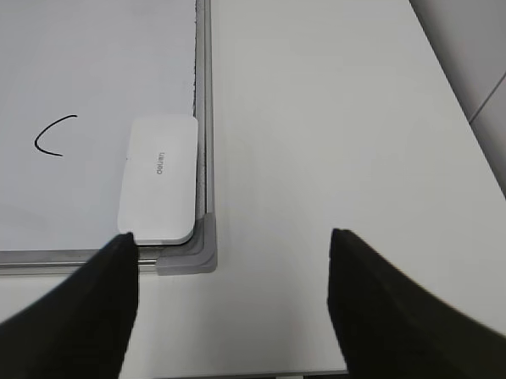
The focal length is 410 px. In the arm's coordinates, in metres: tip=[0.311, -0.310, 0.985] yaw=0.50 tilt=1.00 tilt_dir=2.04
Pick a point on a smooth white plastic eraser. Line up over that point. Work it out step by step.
Smooth white plastic eraser: pixel (156, 211)
Where the gripper would land: (214, 368)
Offset right in the picture ~ -0.048 m
Offset up in the picture ~ 0.110 m
Picture right, in the arm's axes = (cos(yaw), sin(yaw)) = (cos(0.50), sin(0.50)) = (0.878, 0.479)
Picture up, in the arm's axes = (-sin(yaw), cos(yaw)) = (-0.479, 0.878)
Move = offset right * picture right + offset up * picture up = -0.048 * (0.878, 0.479) + 0.110 * (-0.479, 0.878) = (-0.095, 0.074) m
Goal = tip + move = (0.311, -0.310) + (-0.095, 0.074) = (0.216, -0.236) m
Length of the move = sqrt((-0.095)**2 + 0.074**2) = 0.120 m
Lined up already (within 0.02 m)? 0.120 >= 0.02, so no
